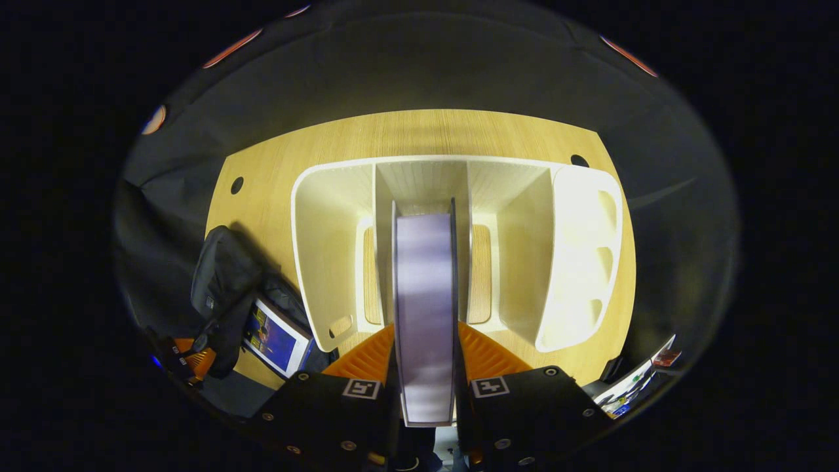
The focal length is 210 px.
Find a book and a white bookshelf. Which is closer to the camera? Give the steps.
Book: pixel (425, 307), depth ≈ 10.6 cm
White bookshelf: pixel (328, 262), depth ≈ 24.6 cm
Comparison: 10.6 < 24.6
Closer: book
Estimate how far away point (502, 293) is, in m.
0.306
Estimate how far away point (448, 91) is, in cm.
28.6
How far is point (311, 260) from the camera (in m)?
0.205
